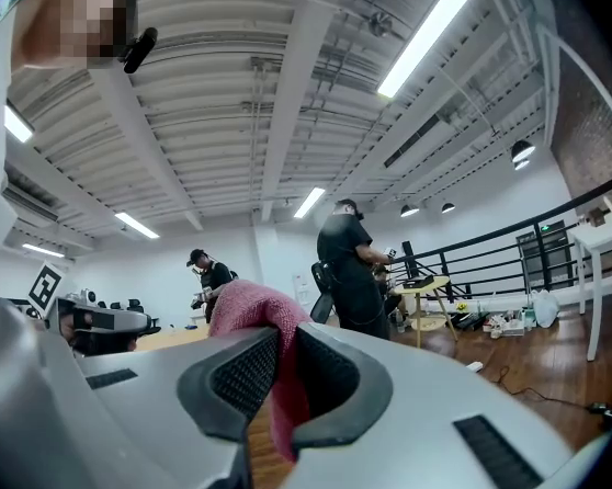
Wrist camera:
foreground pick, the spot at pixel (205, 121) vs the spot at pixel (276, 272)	spot at pixel (205, 121)
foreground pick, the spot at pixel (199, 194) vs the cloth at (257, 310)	cloth at (257, 310)
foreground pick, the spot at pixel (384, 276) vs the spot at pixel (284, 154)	spot at pixel (284, 154)
